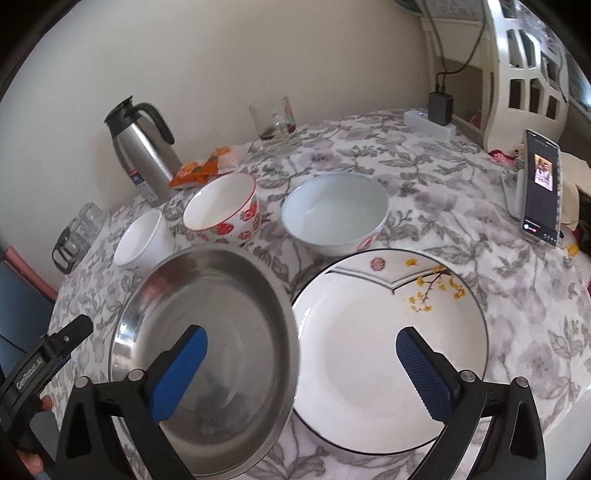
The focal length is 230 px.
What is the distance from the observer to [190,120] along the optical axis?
460 mm

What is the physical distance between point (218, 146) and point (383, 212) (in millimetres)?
514

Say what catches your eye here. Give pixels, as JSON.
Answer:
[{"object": "drinking glass", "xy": [275, 124]}, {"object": "propped phone", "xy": [541, 188]}]

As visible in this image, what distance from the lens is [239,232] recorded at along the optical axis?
277 mm

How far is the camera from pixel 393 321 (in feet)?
0.637

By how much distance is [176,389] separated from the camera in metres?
0.070

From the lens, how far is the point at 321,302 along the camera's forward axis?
0.210 m

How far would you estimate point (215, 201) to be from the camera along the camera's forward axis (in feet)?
1.080

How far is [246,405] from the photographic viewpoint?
0.161 metres

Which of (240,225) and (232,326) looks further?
(240,225)

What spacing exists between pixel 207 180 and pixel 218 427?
1.483 ft

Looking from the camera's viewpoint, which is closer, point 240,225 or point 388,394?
point 388,394

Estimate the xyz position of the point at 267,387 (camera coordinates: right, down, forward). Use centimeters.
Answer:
(-2.7, 10.5, 16.5)

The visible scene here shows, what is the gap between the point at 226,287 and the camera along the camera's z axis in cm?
22.4

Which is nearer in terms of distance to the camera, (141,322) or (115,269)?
(141,322)

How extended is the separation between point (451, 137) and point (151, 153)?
63.3 cm

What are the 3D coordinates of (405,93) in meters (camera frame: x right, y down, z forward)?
(0.290, -0.457, 0.447)
